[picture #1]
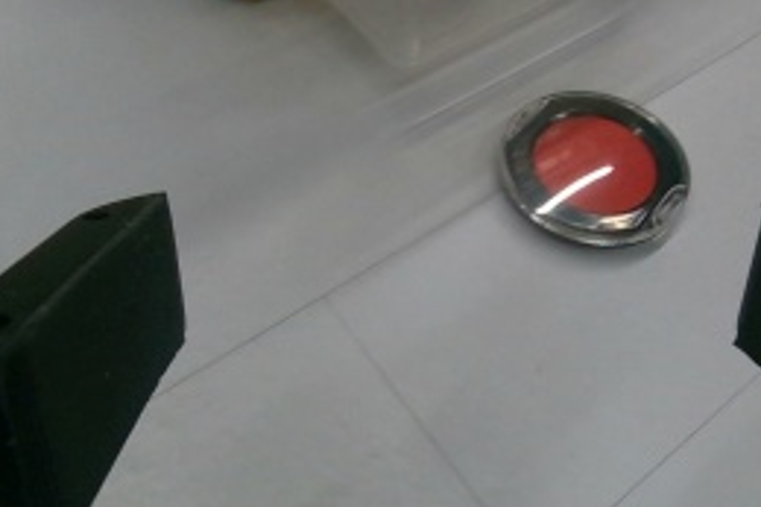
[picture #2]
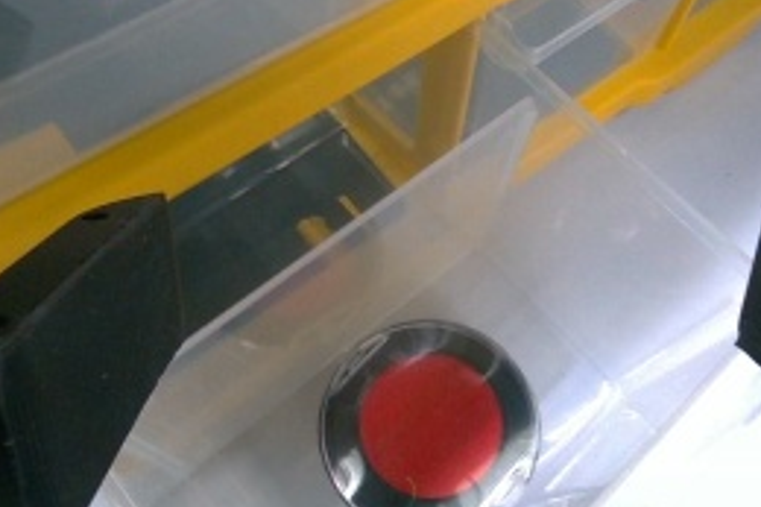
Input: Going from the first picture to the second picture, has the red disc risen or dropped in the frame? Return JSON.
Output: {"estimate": "dropped"}
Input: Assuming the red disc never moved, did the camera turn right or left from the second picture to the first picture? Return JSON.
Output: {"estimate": "left"}
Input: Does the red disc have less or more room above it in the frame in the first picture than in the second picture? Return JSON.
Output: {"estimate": "less"}
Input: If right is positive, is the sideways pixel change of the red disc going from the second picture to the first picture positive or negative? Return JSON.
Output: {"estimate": "positive"}
